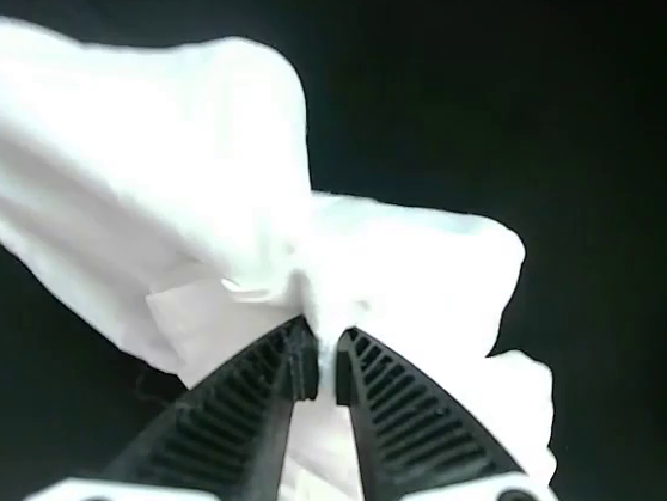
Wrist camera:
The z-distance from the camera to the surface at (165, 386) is 10.6 inches.
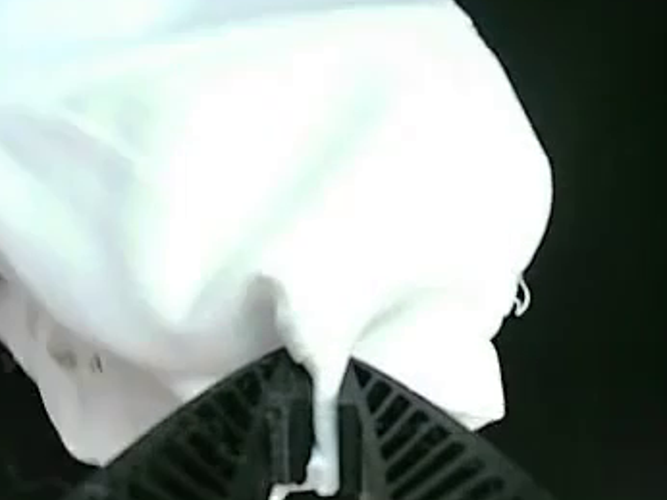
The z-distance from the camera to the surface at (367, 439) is 4.4 inches.
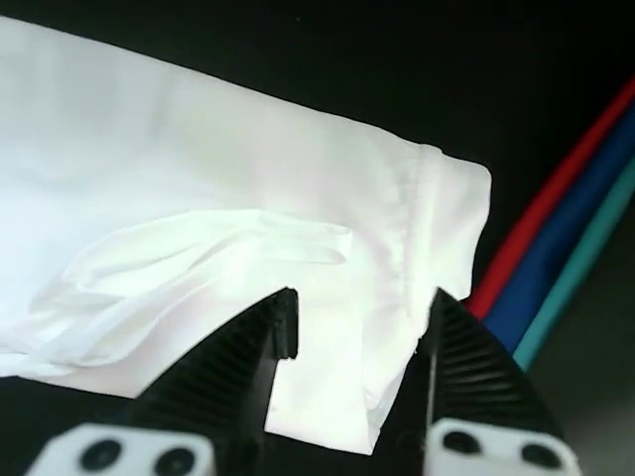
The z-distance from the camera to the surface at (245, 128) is 7.3 inches.
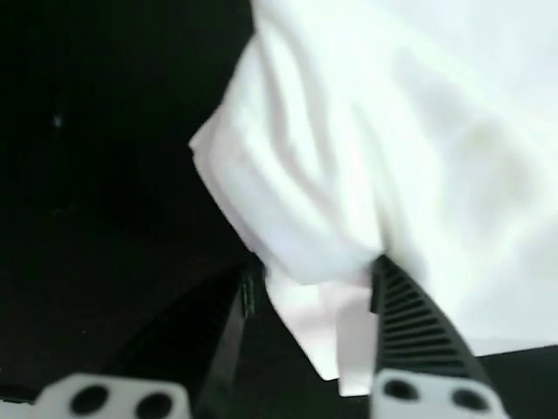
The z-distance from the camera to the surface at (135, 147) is 4.7 inches.
